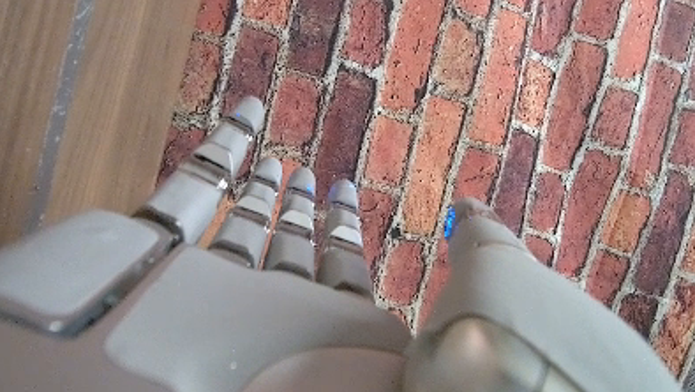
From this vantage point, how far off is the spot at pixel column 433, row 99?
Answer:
21.7 in
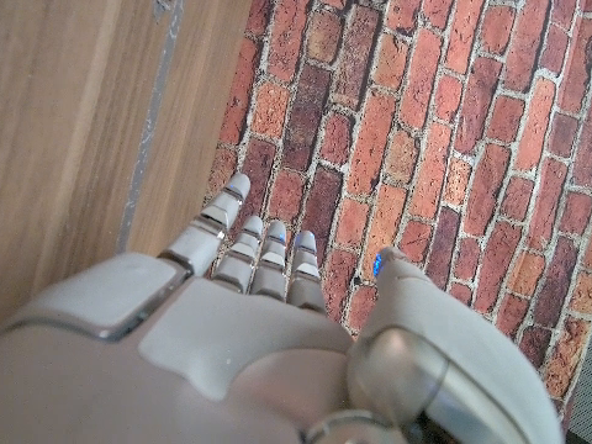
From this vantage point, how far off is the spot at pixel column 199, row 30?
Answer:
11.8 in
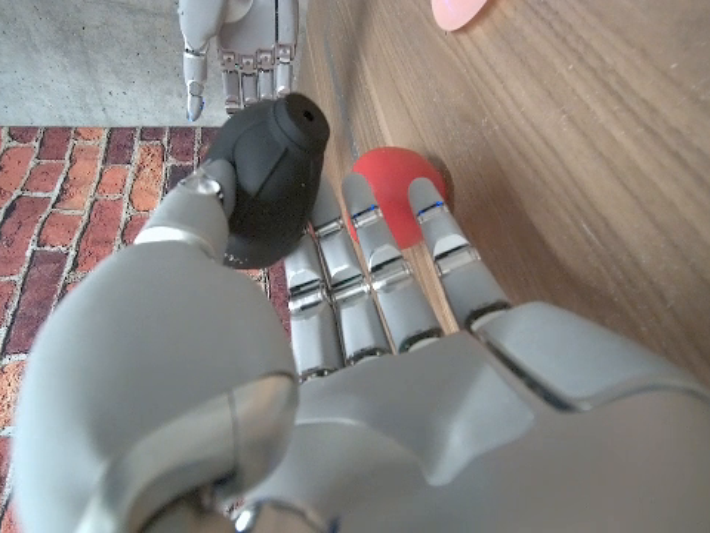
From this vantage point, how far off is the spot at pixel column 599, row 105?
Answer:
6.3 in
